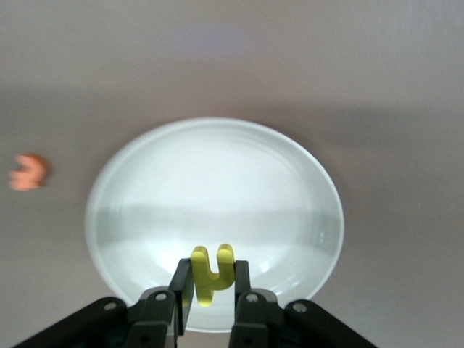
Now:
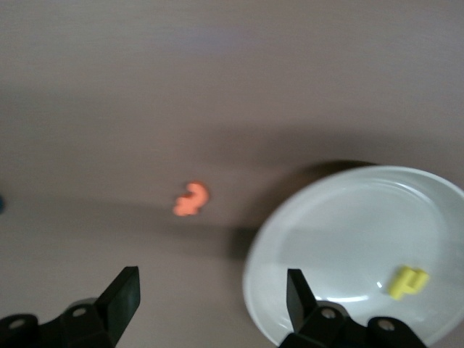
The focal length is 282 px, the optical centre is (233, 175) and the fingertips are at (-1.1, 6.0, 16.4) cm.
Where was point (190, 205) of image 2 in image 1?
[28, 179]
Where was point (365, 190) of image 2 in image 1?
[198, 151]
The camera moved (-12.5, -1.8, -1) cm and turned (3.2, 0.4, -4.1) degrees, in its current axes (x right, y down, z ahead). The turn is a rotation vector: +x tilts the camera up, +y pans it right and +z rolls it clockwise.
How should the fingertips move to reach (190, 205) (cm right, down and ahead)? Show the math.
Match in image 1: (28, 179)
Lens distortion: small
Without the rotation = (28, 179) rotated by (-3.2, -0.4, 4.1) degrees = (24, 180)
Shift in x = 24 − 190 = -166 px
Pixels from centre = 24 − 233 = -209 px
Depth = (focal length × move right − pixels from centre × move ahead) / shift = (282 × (-12.5) − (-209) × (-1)) / (-166) = (-3525 − 209) / (-166) = -3734 / (-166) = 22.5 cm
Right of the camera = (x − centre x) × depth / focal length = (190 − 233) × 22.5 / 282 = -3.4 cm
Down from the camera = (y − centre y) × depth / focal length = (205 − 175) × 22.5 / 282 = 2.4 cm
Offset = (right, down, depth) − fingertips = (-3.4, 2.4, 22.5) − (-1.1, 6.0, 16.4) = (-2.3, -3.6, 6.1) cm
Would the fingertips close on that exact spot? no
